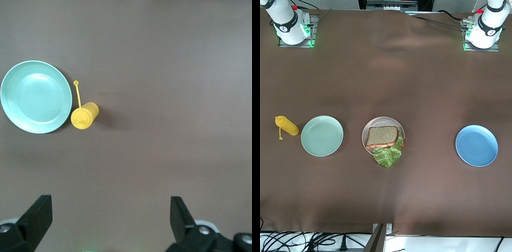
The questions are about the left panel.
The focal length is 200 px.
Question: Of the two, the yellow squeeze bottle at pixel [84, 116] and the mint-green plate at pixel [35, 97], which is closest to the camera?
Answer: yellow squeeze bottle

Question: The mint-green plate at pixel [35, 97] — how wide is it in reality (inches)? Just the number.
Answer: 8

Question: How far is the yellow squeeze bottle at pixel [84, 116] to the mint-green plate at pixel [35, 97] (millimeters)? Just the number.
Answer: 228

